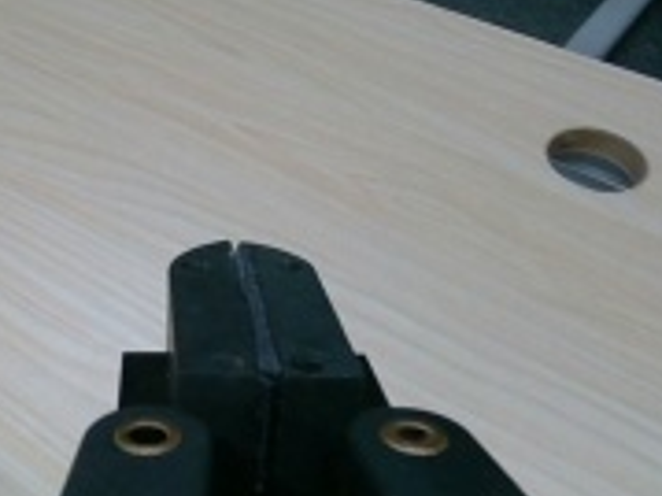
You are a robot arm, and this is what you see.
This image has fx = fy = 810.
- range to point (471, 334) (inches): 14.7
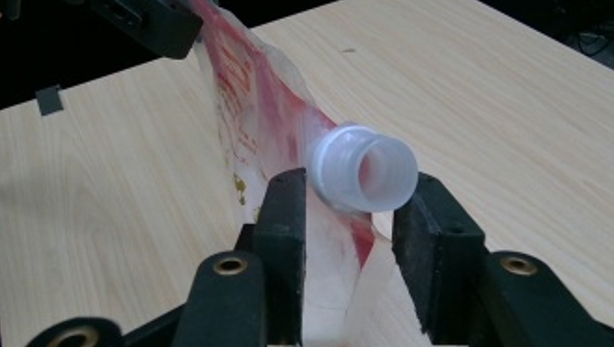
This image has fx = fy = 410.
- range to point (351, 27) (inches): 19.7
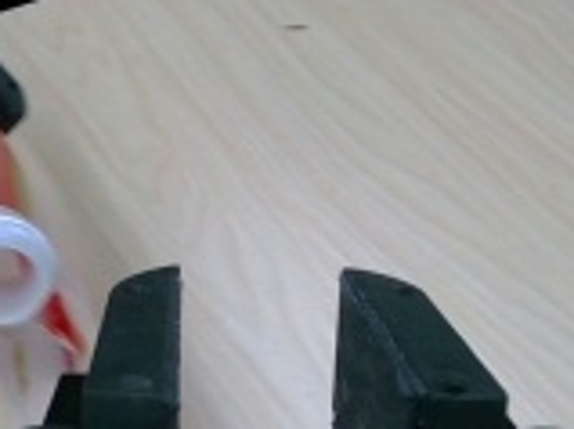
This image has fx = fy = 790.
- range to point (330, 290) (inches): 15.1
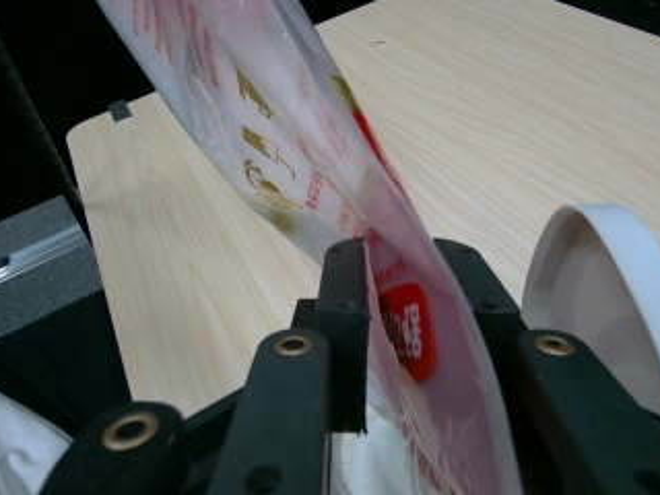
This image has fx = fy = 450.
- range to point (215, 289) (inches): 13.7
